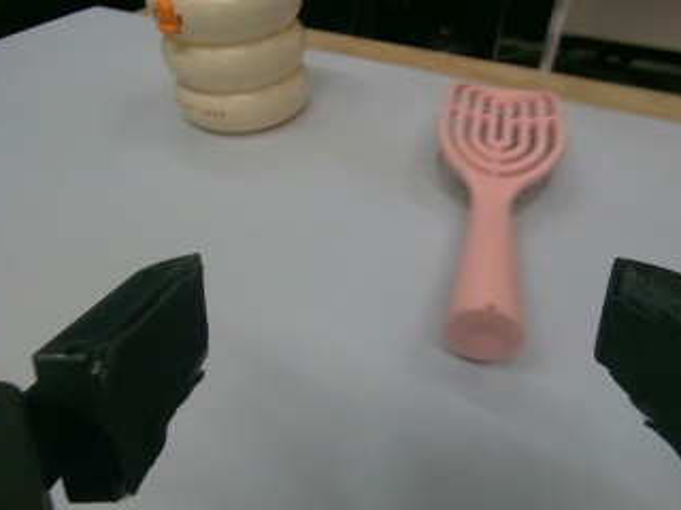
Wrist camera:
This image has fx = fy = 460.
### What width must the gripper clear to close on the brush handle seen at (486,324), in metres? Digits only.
0.024

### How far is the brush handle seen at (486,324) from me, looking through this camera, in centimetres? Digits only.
17.8

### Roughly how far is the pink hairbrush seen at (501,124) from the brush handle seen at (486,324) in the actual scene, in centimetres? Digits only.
15.7

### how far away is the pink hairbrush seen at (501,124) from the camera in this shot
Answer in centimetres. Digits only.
28.5

